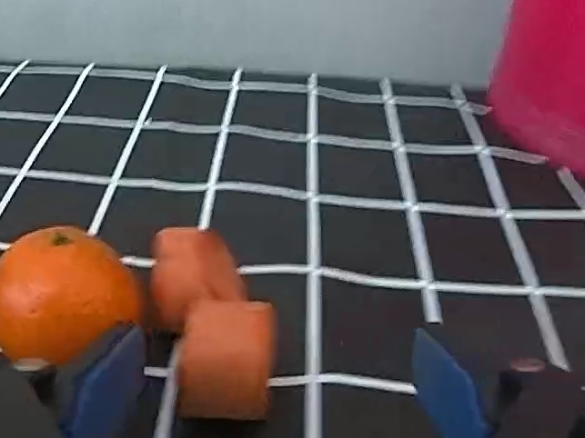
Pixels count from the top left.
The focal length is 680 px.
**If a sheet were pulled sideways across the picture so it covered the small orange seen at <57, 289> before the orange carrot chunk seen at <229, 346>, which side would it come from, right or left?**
Left.

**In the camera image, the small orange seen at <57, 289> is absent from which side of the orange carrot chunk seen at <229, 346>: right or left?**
Right.

